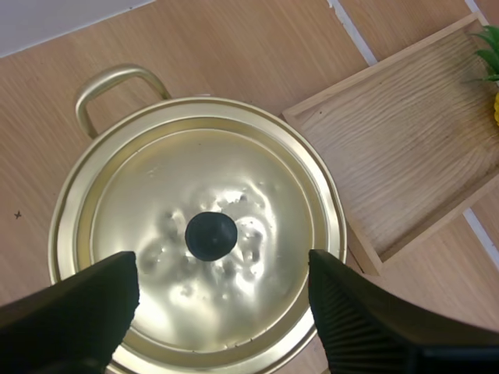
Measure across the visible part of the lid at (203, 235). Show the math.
Actual size ≈ 17.0 cm
Edges: (51, 234), (344, 236)
Apparent size = √((344 − 51)² + (236 − 234)²) = 293 px
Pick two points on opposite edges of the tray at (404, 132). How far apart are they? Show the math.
Actual size ≈ 15.9 cm
Edges: (380, 62), (458, 214)
Apparent size = √((458 − 380)² + (214 − 62)²) = 171 px
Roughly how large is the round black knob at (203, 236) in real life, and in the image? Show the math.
Actual size ≈ 2.7 cm
Edges: (185, 236), (236, 236)
Apparent size = 236 − 185 = 51 px
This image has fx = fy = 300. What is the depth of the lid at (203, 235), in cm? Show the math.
Distance = focal length × actual size / apparent size = 300 × 17.0 / 293 = 17.4 cm
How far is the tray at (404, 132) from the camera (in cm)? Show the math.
Distance = focal length × actual size / apparent size = 300 × 15.9 / 171 = 27.9 cm
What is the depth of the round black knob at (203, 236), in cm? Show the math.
Distance = focal length × actual size / apparent size = 300 × 2.7 / 51 = 15.9 cm
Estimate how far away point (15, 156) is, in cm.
23.0
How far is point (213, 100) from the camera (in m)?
0.190
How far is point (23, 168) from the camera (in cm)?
23.0
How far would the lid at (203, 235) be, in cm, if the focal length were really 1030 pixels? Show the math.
Distance = focal length × actual size / apparent size = 1030 × 17.0 / 293 = 59.8 cm
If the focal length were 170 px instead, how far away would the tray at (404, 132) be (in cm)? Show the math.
Distance = focal length × actual size / apparent size = 170 × 15.9 / 171 = 15.8 cm
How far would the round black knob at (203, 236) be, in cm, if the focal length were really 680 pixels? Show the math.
Distance = focal length × actual size / apparent size = 680 × 2.7 / 51 = 36.0 cm
